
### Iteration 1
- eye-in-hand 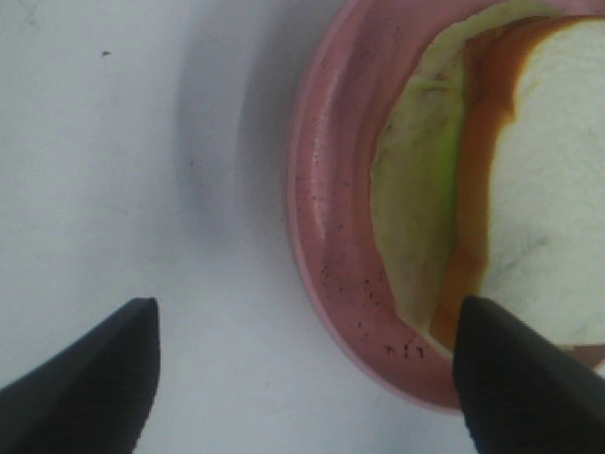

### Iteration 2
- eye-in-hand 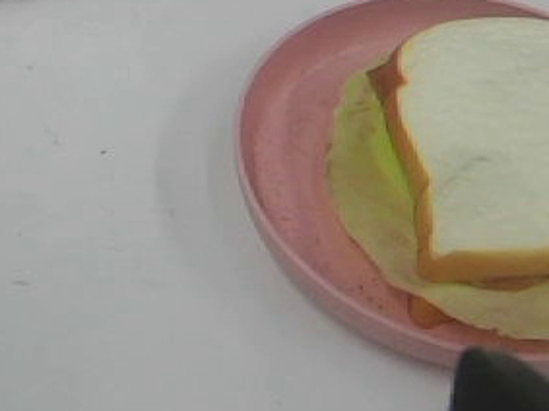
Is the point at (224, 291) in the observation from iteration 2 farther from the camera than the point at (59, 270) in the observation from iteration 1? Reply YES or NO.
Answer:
YES
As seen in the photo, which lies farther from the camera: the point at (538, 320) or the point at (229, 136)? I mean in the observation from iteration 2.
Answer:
the point at (229, 136)
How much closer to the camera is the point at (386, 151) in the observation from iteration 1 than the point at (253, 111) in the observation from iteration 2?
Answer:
24.6 cm
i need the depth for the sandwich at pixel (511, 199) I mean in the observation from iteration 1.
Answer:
around 19.3 cm
